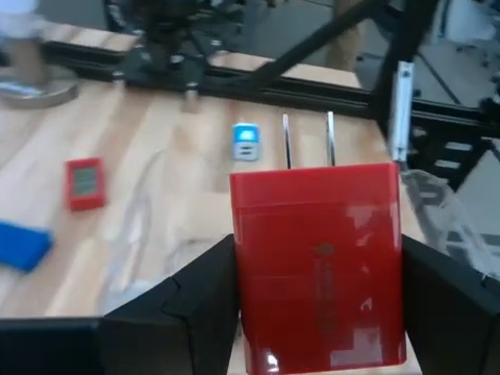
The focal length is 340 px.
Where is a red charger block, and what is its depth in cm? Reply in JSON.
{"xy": [319, 230], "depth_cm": 8.9}
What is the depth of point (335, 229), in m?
0.089
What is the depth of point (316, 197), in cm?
8.9
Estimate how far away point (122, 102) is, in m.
0.491
